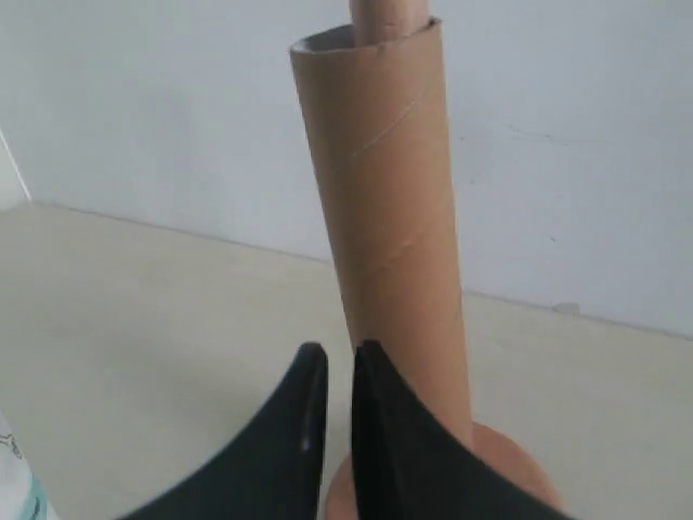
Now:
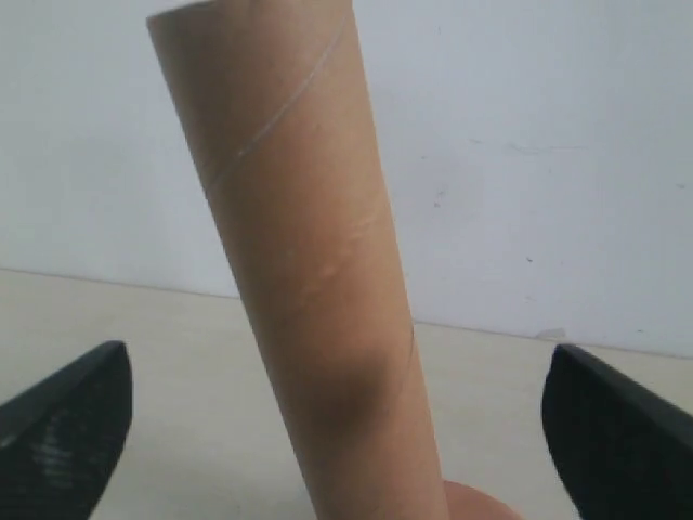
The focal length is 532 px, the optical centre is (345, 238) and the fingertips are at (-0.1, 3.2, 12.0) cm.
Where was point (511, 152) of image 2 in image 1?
[542, 141]
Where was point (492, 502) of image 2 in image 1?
[507, 441]
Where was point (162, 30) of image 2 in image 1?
[305, 64]
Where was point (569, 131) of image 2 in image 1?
[595, 127]
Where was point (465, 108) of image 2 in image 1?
[504, 99]
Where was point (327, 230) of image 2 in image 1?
[410, 209]
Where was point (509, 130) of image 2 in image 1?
[542, 121]
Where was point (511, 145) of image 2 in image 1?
[541, 135]
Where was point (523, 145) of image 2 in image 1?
[552, 135]
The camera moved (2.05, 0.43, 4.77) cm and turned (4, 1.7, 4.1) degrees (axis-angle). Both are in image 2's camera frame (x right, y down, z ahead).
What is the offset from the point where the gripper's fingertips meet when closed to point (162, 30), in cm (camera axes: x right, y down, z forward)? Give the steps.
Match in image 1: (305, 64)
Lens distortion: small
Without the rotation = (305, 64) rotated by (-4, -1.7, -4.1) degrees = (279, 108)
Parallax in x = 279 - 162 = 117 px
Pixels from centre = 279 - 345 = -66 px
Depth = (focal length * move right - pixels from centre * move ahead) / parallax = (532 * 2.05 - (-66) * 4.77) / 117 = (1090.6 - (-314.82)) / 117 = 1405.42 / 117 = 12.0 cm
Right of the camera = (x - centre x) * depth / focal length = (162 - 345) * 12.0 / 532 = -4.1 cm
Down from the camera = (y - centre y) * depth / focal length = (30 - 238) * 12.0 / 532 = -4.7 cm
Offset = (right, down, depth) - fingertips = (-4.1, -4.7, 12.0) - (-0.1, 3.2, 12.0) = (-4.0, -7.9, 0.0) cm
Between the fingers? no
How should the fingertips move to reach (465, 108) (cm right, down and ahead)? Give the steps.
Match in image 1: (504, 99)
Lens distortion: small
Without the rotation = (504, 99) rotated by (-4, -1.7, -4.1) degrees = (476, 129)
Parallax in y = 129 - 108 = 21 px
Pixels from centre = 129 - 238 = -109 px
Depth = (focal length * move down - pixels from centre * move ahead) / parallax = (532 * 0.43 - (-109) * 4.77) / 21 = (228.76 - (-519.93)) / 21 = 748.69 / 21 = 35.7 cm
Right of the camera = (x - centre x) * depth / focal length = (465 - 345) * 35.7 / 532 = 8.1 cm
Down from the camera = (y - centre y) * depth / focal length = (108 - 238) * 35.7 / 532 = -8.7 cm
Offset = (right, down, depth) - fingertips = (8.1, -8.7, 35.7) - (-0.1, 3.2, 12.0) = (8.2, -11.9, 23.7) cm
Between the fingers? no
